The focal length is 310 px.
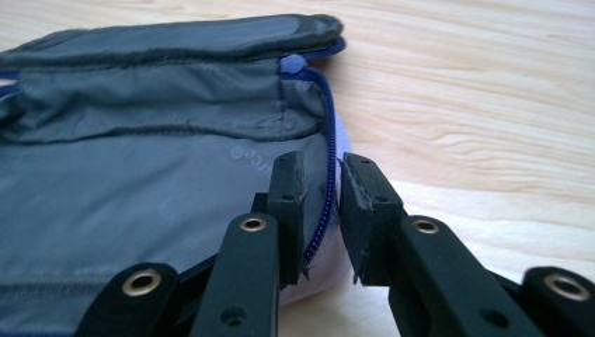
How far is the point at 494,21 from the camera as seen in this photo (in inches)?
9.66

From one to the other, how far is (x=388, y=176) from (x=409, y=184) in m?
0.011

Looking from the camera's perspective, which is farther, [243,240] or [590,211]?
[590,211]

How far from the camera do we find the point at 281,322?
12.0 centimetres

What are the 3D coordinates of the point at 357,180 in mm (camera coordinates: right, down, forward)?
(17, 4, 88)

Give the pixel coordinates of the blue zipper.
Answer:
(327, 204)

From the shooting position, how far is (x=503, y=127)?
177 mm

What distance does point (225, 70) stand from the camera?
0.187 meters

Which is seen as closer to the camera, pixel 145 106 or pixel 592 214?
pixel 592 214

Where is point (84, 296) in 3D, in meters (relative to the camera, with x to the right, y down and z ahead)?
(-0.077, 0.047, 0.110)

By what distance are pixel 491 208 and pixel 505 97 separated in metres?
0.088

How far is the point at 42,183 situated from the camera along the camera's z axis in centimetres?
16.3

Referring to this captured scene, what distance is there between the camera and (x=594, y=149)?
16.4 centimetres

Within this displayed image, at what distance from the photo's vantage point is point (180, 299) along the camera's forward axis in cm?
6.0

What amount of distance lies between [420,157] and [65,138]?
8.15 inches

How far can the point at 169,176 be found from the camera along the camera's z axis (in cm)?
16.1

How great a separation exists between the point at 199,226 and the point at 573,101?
0.752ft

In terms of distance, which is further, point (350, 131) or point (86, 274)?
point (350, 131)
